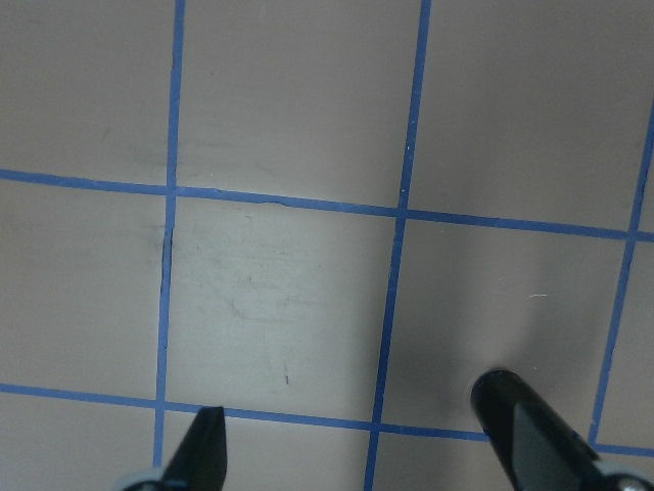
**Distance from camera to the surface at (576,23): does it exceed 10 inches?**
Yes

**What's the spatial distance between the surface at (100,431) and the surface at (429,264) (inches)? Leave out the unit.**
16.1

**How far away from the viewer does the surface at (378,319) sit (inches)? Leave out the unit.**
19.9

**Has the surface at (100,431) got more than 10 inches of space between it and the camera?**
Yes

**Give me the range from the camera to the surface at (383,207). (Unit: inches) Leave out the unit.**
19.3

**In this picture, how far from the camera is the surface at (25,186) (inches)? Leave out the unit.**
19.4

